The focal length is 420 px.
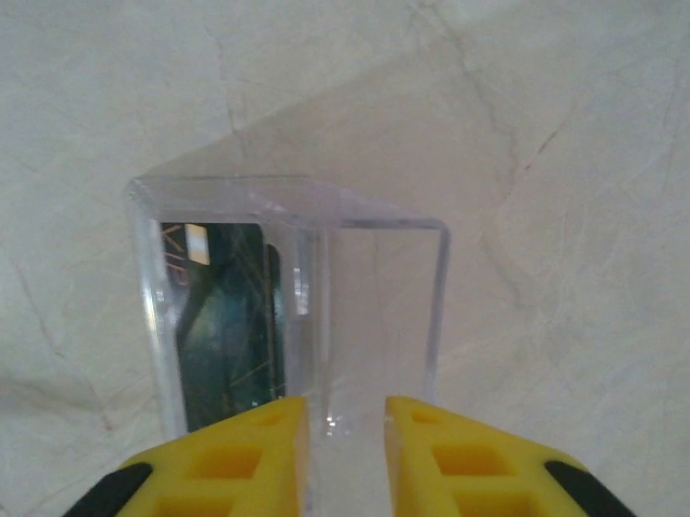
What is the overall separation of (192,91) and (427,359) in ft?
0.445

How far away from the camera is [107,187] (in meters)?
0.135

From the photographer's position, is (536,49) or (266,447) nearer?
(266,447)

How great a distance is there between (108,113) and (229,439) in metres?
0.108

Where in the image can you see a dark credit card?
(226, 323)

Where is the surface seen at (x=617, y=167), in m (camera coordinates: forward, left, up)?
(0.168, -0.111, 0.037)

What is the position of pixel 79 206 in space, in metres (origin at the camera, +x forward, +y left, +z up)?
(0.135, 0.084, 0.017)

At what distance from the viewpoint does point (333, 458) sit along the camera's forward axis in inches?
7.45

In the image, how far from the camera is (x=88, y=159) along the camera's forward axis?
0.132 metres

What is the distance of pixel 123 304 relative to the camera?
14.9 cm

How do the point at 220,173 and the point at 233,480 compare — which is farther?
the point at 220,173

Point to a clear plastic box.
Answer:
[291,291]

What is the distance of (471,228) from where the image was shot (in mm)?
164

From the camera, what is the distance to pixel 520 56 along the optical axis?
0.480 feet

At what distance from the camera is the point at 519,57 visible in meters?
0.146

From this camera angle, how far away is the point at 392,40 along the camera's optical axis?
137mm

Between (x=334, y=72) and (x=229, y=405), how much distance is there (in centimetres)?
11.6

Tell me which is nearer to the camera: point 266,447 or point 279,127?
point 266,447

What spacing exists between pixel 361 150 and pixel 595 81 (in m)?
0.091
